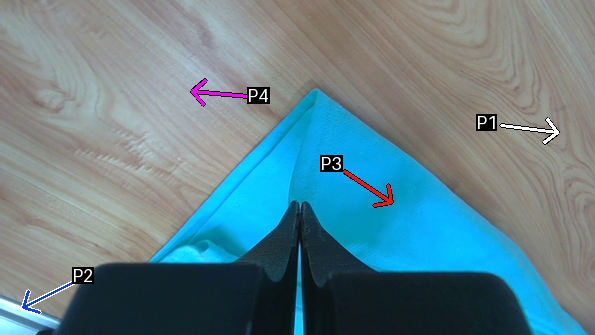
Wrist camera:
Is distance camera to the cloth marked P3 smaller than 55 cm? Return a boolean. True
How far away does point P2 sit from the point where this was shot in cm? 24.2 cm
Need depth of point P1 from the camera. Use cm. 23.0 cm
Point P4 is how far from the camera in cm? 18.7 cm
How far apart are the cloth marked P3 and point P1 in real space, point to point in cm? 14.2 cm
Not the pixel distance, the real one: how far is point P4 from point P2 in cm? 23.0 cm
